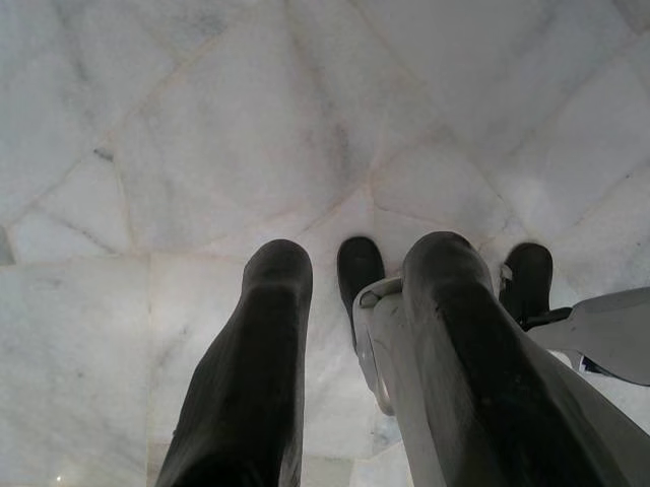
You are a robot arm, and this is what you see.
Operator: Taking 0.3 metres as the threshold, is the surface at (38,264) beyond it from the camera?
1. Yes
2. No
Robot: 1
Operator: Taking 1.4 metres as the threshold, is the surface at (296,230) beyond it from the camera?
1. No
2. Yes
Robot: 1
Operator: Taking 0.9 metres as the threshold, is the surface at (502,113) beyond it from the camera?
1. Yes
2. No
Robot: 2
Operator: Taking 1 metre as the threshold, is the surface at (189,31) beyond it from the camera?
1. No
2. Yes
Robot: 1
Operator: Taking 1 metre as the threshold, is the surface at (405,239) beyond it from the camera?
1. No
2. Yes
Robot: 1
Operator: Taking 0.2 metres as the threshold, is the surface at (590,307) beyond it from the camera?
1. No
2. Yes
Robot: 2
